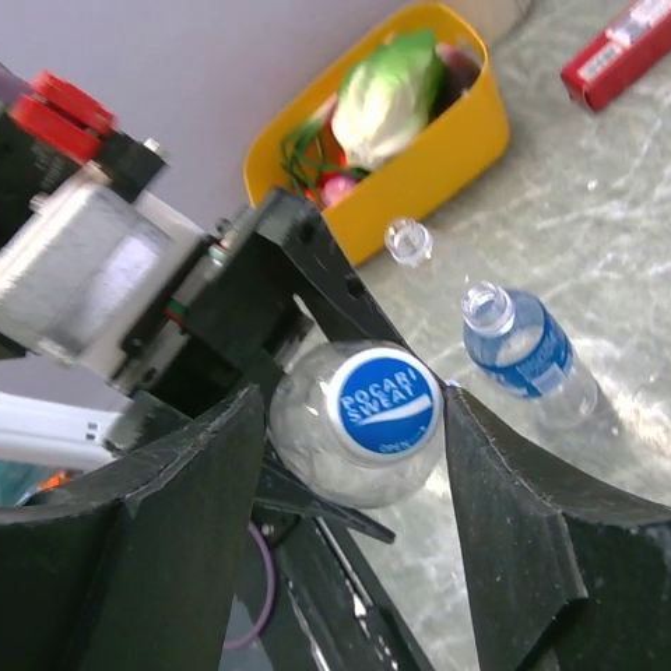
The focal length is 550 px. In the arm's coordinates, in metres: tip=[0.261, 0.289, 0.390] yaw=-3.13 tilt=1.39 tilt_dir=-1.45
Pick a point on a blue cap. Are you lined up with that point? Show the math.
Blue cap: at (383, 399)
Spot straight below the gripper: (351, 400)
Error right in the image ≈ 0.012 m
Error up in the image ≈ -0.004 m
Image right, in the arm's axes = (cos(yaw), sin(yaw)) = (cos(-3.13), sin(-3.13)) = (-1.000, -0.012)
Image up, in the arm's axes = (-sin(yaw), cos(yaw)) = (0.012, -1.000)
Move = error right · image right + error up · image up = 0.012 · (-1.000, -0.012) + (-0.004) · (0.012, -1.000) = (-0.012, 0.004) m
Goal = tip + move = (0.261, 0.289) + (-0.012, 0.004) = (0.249, 0.293) m
Distance to move = √((-0.012)² + 0.004²) = 0.013 m
Lined up (within 0.02 m)? 0.013 < 0.02, so yes
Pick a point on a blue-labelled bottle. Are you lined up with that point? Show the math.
Blue-labelled bottle: at (515, 338)
Spot straight below the gripper: (351, 400)
Error right in the image ≈ -0.013 m (measured parallel to the ground, though from here the point appears right of the landing spot)
Error up in the image ≈ 0.111 m
Image right, in the arm's axes = (cos(yaw), sin(yaw)) = (cos(-3.13), sin(-3.13)) = (-1.000, -0.012)
Image up, in the arm's axes = (-sin(yaw), cos(yaw)) = (0.012, -1.000)
Move = error right · image right + error up · image up = -0.013 · (-1.000, -0.012) + 0.111 · (0.012, -1.000) = (0.014, -0.111) m
Goal = tip + move = (0.261, 0.289) + (0.014, -0.111) = (0.275, 0.178) m
Distance to move = √(0.014² + (-0.111)²) = 0.112 m
Lined up (within 0.02 m)? 0.112 ≥ 0.02, so no
